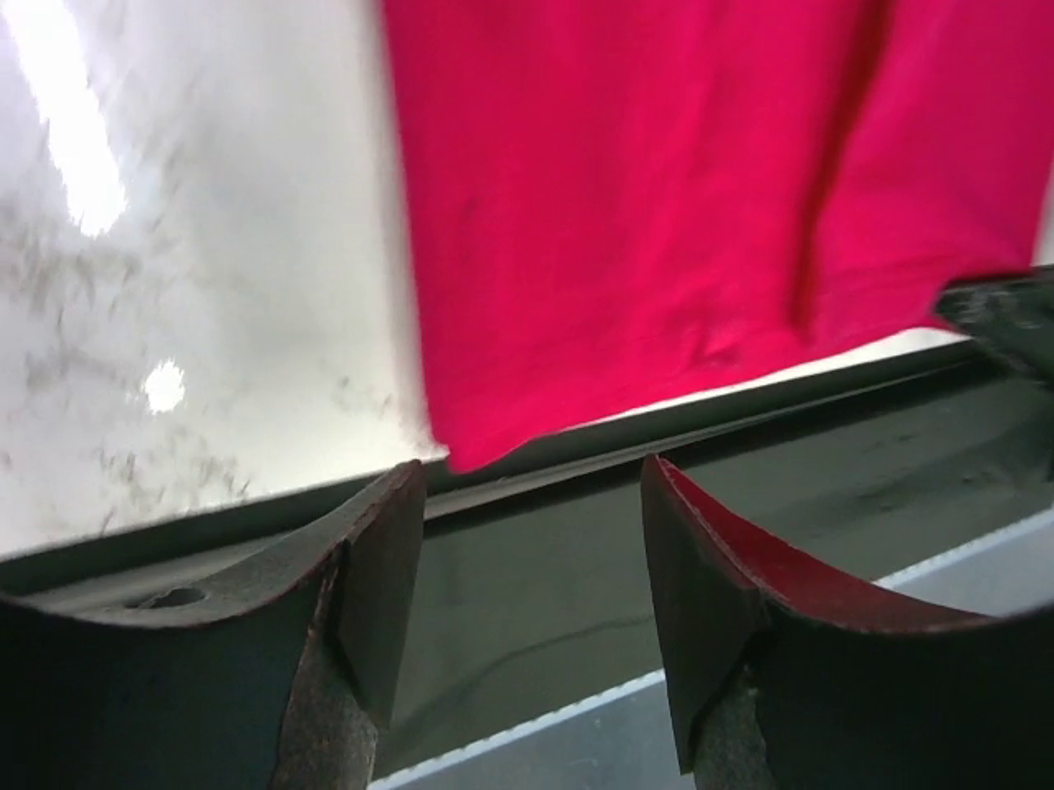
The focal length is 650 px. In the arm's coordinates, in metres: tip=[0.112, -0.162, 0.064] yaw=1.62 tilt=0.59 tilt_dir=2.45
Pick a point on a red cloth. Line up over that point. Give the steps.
Red cloth: at (671, 198)
Spot straight below the gripper: (462, 394)
Offset right in the image ≈ 0.067 m
Offset up in the image ≈ 0.051 m
Image right, in the arm's axes = (cos(yaw), sin(yaw)) = (cos(1.62), sin(1.62)) = (-0.049, 0.999)
Image up, in the arm's axes = (-sin(yaw), cos(yaw)) = (-0.999, -0.049)
Move = offset right × image right + offset up × image up = 0.067 × (-0.049, 0.999) + 0.051 × (-0.999, -0.049) = (-0.054, 0.064) m
New position = tip + move = (0.112, -0.162) + (-0.054, 0.064) = (0.058, -0.098) m
Distance to move = √((-0.054)² + 0.064²) = 0.084 m
Lined up to begin with (within 0.02 m)? 0.084 ≥ 0.02, so no
